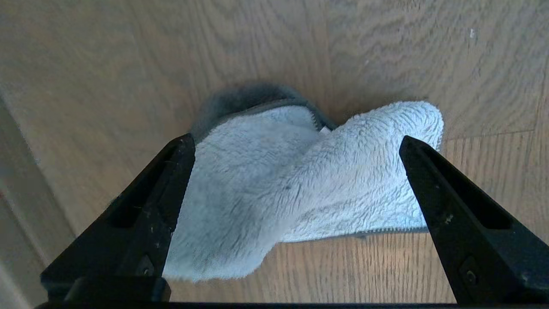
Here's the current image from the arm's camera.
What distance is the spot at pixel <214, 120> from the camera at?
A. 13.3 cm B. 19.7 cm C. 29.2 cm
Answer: B. 19.7 cm
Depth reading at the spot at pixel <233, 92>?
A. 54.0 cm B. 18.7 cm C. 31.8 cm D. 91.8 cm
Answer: B. 18.7 cm
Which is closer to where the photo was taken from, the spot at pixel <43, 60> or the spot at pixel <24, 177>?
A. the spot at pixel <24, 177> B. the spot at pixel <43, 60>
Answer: B. the spot at pixel <43, 60>
